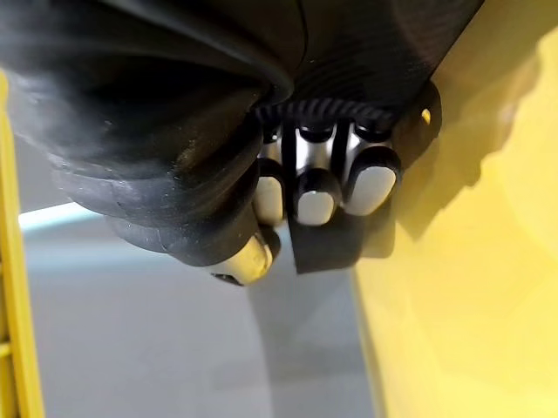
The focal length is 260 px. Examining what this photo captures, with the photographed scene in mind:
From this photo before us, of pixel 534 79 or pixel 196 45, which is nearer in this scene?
pixel 196 45

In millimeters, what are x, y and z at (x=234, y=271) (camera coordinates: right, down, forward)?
(-15, 20, 105)

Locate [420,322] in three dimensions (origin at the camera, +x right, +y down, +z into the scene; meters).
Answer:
(0.082, 0.057, 0.148)

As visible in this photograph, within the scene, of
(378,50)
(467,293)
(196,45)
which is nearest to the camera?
(196,45)

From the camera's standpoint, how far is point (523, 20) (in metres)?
0.076

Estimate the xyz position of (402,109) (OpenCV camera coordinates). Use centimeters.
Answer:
(4.8, -4.1, 9.8)

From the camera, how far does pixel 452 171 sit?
0.366 ft

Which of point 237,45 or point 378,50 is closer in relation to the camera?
point 237,45

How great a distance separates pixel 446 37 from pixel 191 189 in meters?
0.082

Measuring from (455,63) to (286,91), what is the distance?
80mm

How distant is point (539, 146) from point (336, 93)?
0.063 m

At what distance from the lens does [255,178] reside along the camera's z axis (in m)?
0.086

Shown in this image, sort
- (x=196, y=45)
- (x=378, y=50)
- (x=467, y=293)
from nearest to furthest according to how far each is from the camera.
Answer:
(x=196, y=45), (x=378, y=50), (x=467, y=293)

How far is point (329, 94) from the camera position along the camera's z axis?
8.8 centimetres

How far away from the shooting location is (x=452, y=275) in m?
0.121

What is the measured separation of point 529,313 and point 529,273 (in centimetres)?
1.5

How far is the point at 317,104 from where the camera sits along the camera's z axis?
3.59 inches

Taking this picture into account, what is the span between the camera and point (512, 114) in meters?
0.085

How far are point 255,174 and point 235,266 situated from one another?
3.8 cm

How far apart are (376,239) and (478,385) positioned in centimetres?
7.7

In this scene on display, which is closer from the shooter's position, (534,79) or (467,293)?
(534,79)

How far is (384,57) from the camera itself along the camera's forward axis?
0.253 feet

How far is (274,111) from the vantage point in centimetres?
9.3
